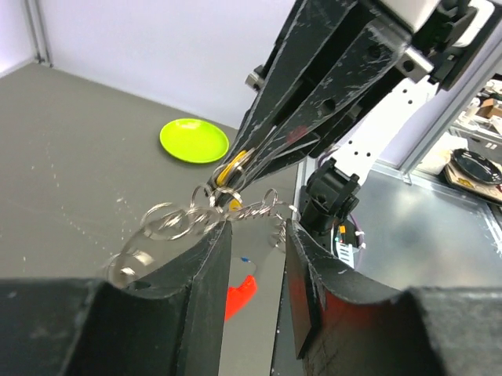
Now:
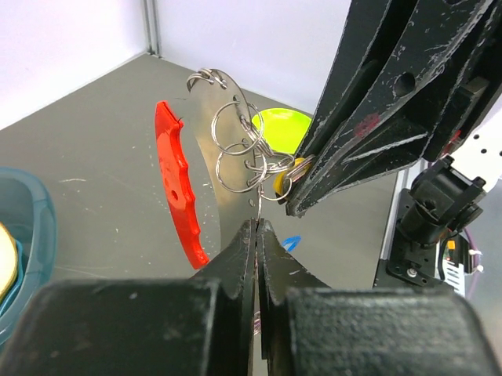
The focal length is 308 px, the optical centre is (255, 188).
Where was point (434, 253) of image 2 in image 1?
[329, 238]
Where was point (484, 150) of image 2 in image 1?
[356, 153]
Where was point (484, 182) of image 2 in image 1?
[358, 177]
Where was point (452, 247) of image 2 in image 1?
[343, 230]
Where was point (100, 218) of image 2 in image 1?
[0, 248]
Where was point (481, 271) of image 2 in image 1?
[364, 247]
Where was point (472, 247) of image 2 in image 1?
[357, 229]
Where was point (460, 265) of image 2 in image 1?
[350, 245]
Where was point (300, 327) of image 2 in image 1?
on the gripper
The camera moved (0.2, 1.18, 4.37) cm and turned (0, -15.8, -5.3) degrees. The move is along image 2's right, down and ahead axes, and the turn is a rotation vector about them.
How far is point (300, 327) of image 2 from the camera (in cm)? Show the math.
In image 1: it moves with the camera, so can't triangulate
Depth ≈ 3.1 cm
